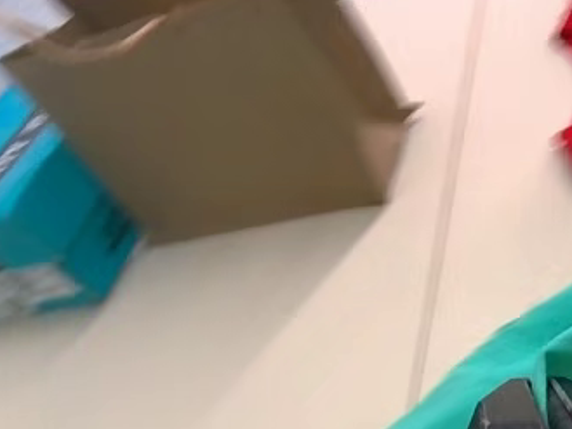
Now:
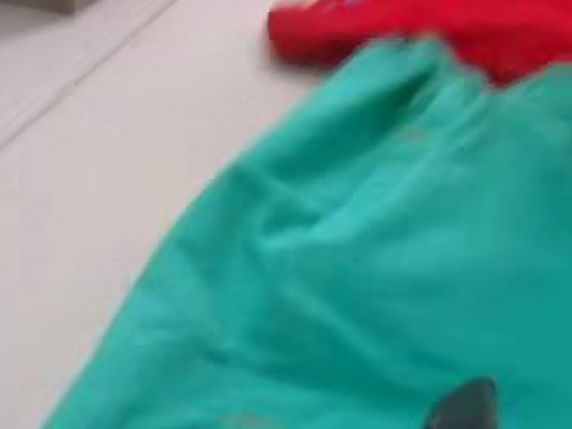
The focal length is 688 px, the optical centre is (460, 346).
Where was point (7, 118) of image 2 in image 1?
[407, 327]
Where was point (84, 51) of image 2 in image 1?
[420, 236]
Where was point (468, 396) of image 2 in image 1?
on the gripper
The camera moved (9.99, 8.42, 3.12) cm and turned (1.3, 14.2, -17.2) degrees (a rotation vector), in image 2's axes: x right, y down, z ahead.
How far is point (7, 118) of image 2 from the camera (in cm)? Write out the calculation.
In image 1: (407, 327)
Lens distortion: too large to triangulate
Depth by eye: about 32.0 cm
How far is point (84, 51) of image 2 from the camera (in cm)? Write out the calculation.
In image 1: (420, 236)
Lens distortion: too large to triangulate
Depth by eye: about 37.0 cm
